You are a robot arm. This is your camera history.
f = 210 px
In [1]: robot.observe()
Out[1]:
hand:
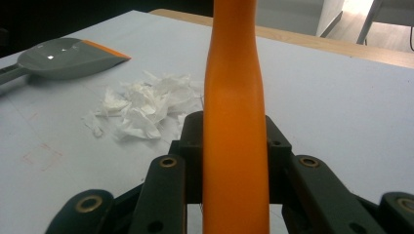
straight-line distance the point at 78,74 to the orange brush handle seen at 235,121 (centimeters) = 37
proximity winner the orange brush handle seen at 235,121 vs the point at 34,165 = orange brush handle seen at 235,121
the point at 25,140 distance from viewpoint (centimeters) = 26
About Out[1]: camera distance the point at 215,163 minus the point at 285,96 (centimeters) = -22
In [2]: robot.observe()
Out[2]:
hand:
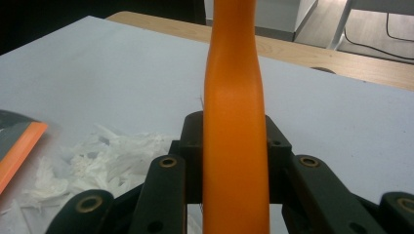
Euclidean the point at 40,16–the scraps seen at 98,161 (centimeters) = 55
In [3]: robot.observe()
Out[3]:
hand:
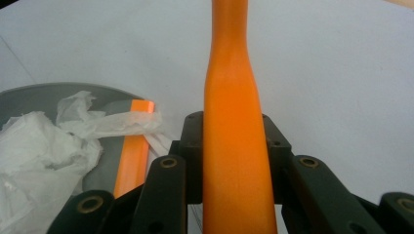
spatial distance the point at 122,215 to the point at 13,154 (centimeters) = 15
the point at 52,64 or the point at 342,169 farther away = point at 52,64
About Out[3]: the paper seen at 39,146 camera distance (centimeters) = 16
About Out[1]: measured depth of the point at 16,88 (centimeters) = 36
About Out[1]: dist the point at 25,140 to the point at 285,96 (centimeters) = 34
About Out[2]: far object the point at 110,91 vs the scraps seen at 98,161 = point at 110,91
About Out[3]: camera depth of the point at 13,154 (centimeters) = 15
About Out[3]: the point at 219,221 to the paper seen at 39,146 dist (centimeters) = 16
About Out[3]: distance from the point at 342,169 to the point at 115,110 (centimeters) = 17
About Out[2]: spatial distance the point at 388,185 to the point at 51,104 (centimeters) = 40
